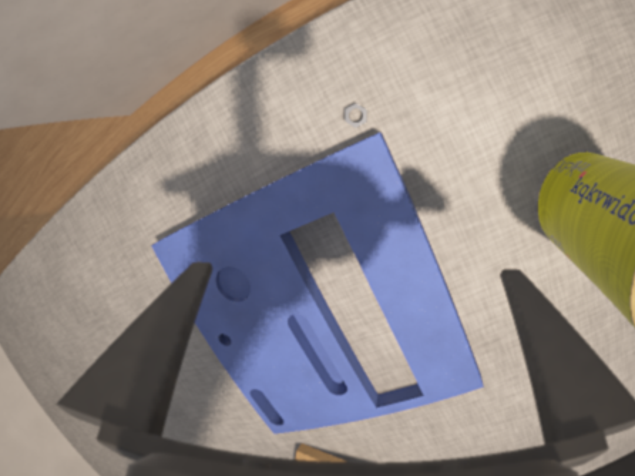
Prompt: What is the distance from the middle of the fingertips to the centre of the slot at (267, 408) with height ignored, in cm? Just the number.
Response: 20

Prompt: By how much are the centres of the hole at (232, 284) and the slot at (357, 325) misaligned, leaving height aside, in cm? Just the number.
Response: 9

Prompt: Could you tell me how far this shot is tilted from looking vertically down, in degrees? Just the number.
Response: 24

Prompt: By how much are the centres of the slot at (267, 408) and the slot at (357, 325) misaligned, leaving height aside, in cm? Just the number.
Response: 12

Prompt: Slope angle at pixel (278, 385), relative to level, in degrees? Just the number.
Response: 0

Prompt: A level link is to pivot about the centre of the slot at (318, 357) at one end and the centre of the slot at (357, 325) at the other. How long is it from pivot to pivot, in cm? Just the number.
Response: 4

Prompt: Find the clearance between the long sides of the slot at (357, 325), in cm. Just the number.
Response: 4

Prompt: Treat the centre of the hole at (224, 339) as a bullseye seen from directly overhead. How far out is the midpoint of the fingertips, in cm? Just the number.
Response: 16

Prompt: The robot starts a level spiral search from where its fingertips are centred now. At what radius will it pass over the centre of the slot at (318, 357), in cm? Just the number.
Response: 13

